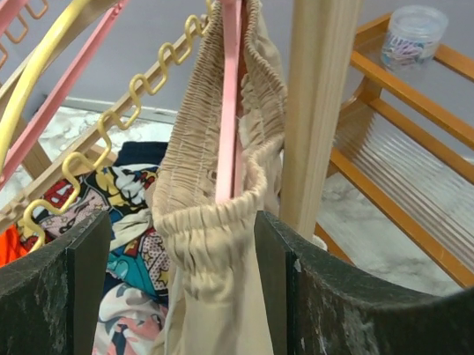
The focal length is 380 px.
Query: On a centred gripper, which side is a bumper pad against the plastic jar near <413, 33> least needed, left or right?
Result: Left
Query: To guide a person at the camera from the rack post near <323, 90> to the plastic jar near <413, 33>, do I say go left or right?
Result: Right
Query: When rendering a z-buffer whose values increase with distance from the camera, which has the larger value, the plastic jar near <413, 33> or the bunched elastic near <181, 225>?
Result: The plastic jar
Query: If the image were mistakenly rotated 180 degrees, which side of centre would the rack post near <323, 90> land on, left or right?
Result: Left
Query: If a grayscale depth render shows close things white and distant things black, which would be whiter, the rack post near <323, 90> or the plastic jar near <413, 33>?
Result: The rack post
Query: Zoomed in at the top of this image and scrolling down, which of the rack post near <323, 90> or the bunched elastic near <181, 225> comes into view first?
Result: The rack post
